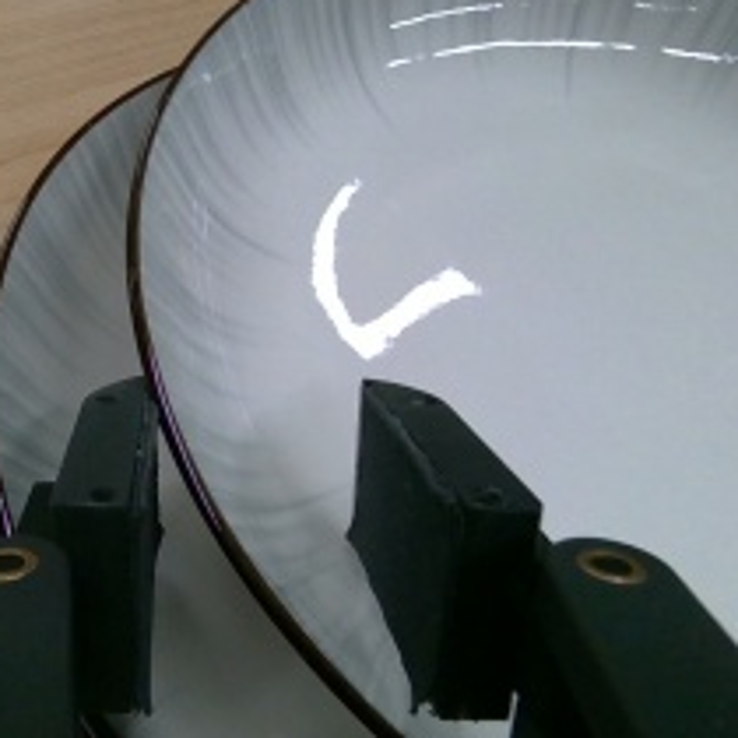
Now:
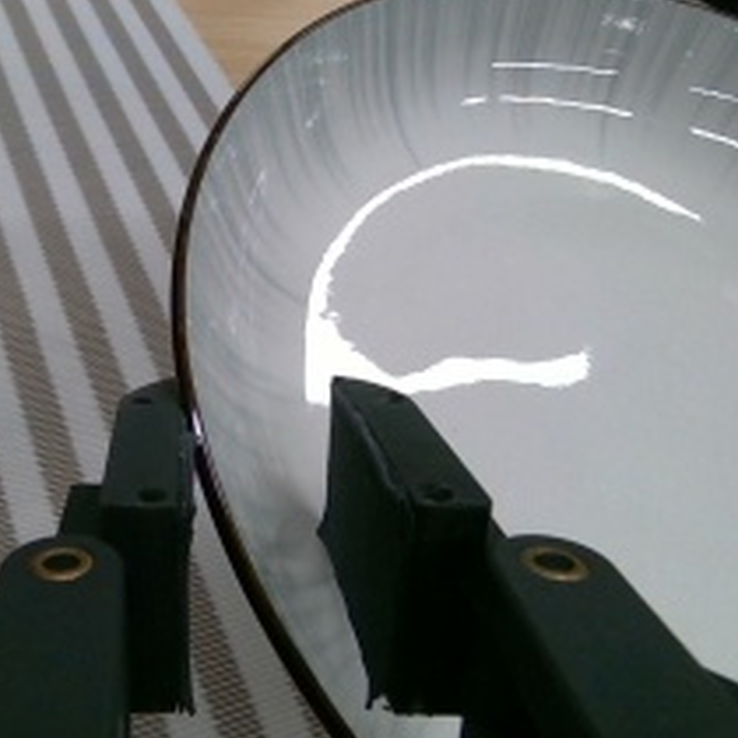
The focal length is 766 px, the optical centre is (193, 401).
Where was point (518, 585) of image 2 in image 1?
on the gripper
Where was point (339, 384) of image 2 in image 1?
moved
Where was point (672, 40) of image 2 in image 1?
out of view
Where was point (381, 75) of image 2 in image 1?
moved
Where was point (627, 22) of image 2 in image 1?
out of view
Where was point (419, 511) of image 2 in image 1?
on the gripper
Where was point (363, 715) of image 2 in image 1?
on the gripper
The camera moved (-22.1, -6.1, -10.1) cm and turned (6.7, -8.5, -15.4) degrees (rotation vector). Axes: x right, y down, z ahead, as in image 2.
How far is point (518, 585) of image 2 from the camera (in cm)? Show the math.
Match in image 1: it moves with the camera, so can't triangulate
Depth: about 6.7 cm
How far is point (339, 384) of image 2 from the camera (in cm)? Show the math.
Match in image 1: it moved, so can't triangulate
Depth: about 10.3 cm
